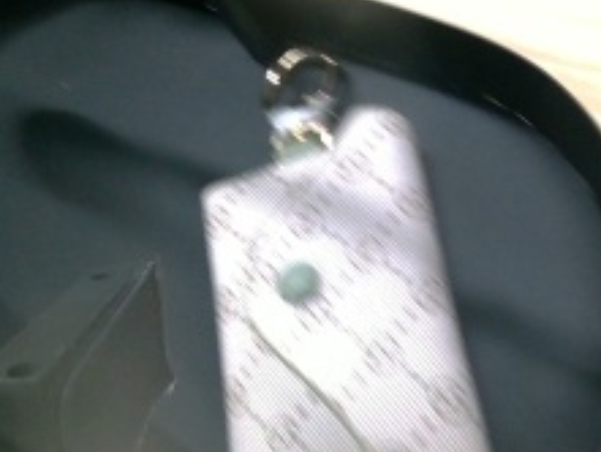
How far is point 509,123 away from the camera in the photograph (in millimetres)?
164

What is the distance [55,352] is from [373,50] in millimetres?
145

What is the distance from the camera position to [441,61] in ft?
0.569

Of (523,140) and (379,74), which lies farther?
(379,74)

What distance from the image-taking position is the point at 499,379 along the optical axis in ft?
0.467

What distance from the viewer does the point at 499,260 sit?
0.152 meters

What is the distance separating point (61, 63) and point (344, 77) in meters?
0.125

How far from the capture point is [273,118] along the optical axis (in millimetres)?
196

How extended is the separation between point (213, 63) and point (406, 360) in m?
0.127

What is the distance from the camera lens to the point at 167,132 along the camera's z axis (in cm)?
21.2

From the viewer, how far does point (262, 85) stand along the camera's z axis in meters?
0.203

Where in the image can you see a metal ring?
(303,80)

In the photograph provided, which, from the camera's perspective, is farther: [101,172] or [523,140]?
[101,172]

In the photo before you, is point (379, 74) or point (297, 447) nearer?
point (297, 447)

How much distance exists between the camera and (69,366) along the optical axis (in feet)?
0.230

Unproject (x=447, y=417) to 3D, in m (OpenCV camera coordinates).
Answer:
(0.036, 0.047, 0.141)

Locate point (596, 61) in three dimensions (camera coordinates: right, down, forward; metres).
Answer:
(0.084, -0.046, 0.163)

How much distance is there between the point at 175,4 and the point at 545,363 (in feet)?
0.609
